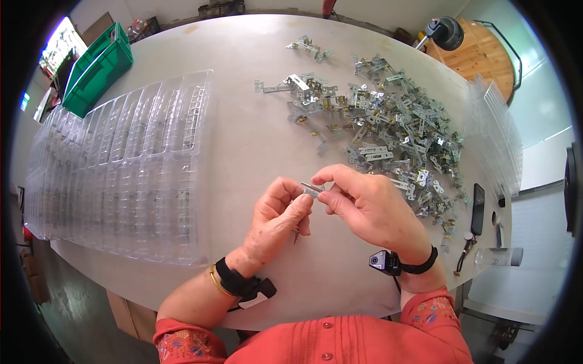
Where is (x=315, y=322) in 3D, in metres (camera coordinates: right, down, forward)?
(0.032, 0.209, 0.239)

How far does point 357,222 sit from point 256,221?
0.448 feet

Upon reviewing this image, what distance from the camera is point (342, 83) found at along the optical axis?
39.8cm

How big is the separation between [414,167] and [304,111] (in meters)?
0.269

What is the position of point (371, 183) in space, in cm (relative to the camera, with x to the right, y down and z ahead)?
(8.3, -0.6, 19.0)

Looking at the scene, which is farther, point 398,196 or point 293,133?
point 293,133

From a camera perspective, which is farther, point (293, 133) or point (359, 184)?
point (293, 133)

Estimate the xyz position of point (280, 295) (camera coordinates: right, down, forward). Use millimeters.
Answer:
(-25, 190, 297)

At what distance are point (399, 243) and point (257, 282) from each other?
222 mm

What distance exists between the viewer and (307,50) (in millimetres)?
398

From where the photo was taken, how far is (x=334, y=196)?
0.231 metres

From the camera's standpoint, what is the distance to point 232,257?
25.6cm

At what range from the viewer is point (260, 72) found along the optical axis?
0.381m

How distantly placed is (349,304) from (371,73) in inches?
22.14

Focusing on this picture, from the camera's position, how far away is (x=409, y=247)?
186 mm

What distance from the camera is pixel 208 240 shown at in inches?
12.44

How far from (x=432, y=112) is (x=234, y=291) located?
590 millimetres

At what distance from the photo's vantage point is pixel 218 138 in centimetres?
35.0

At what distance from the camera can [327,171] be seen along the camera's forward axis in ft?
0.740

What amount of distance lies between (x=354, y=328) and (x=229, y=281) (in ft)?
0.655
